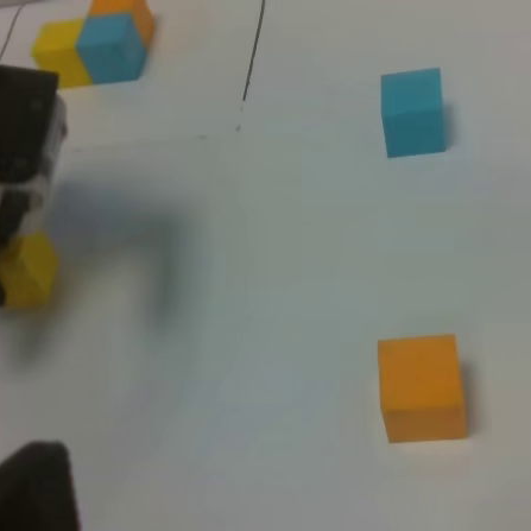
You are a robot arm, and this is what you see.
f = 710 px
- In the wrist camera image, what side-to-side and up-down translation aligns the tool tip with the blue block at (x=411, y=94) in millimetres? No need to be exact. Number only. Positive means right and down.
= [71, -11]
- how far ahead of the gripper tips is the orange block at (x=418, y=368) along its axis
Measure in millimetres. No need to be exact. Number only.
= 218
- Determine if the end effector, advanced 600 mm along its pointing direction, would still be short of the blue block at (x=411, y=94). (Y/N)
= N
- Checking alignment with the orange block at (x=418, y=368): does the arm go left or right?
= right
